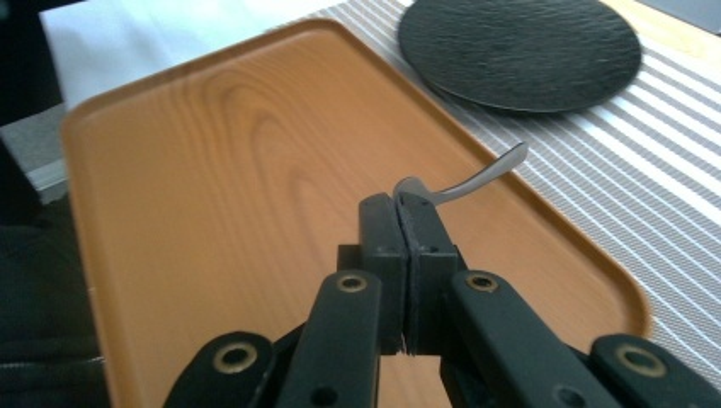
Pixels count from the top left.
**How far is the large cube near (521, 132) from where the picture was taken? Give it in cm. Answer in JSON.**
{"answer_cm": null}

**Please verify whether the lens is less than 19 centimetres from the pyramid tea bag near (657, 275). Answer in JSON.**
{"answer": null}

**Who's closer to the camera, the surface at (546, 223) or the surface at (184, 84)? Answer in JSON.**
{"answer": "surface at (546, 223)"}

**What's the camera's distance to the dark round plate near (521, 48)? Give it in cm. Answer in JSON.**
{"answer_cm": 33.6}

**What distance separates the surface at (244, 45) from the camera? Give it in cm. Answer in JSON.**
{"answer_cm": 35.6}

